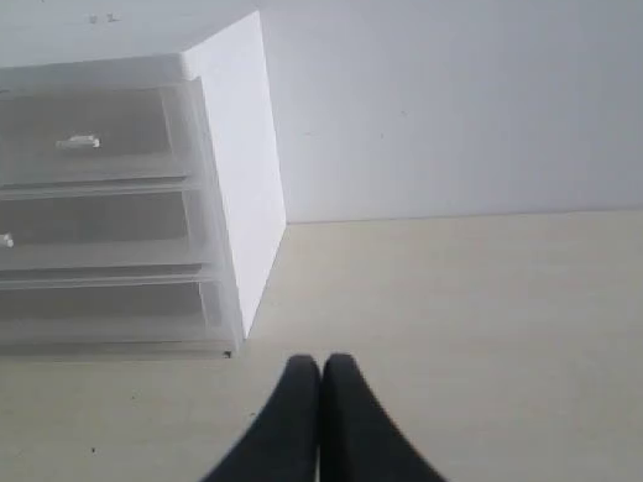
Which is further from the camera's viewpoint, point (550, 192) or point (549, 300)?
point (550, 192)

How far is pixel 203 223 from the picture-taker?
18.12 inches

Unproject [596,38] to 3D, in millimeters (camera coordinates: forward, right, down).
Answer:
(595, 268, -197)

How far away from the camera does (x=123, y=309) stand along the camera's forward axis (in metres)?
0.501

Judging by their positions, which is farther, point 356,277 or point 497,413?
point 356,277

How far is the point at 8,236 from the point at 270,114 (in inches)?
11.18

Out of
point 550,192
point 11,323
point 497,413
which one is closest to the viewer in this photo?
point 497,413

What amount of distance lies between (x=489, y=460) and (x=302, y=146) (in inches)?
16.03

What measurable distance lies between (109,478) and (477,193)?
0.471 meters

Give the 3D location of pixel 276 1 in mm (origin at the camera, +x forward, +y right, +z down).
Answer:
(607, -45, -238)

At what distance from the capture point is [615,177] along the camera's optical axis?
0.658 metres

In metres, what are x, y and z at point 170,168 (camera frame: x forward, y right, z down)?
(0.439, -0.109, -0.052)

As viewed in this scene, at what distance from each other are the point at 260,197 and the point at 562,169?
330 mm

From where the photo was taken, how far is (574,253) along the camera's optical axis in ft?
1.933

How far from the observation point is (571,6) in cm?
58.4

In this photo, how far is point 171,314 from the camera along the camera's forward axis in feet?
1.633

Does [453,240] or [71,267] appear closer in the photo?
[71,267]

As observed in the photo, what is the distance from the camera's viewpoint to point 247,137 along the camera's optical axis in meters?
0.541

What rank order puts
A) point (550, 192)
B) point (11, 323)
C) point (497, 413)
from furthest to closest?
point (550, 192) > point (11, 323) > point (497, 413)

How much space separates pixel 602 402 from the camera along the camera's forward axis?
0.400 m

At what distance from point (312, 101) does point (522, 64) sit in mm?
217

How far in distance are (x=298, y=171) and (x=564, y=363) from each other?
1.184 feet

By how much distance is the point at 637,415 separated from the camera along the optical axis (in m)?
0.385
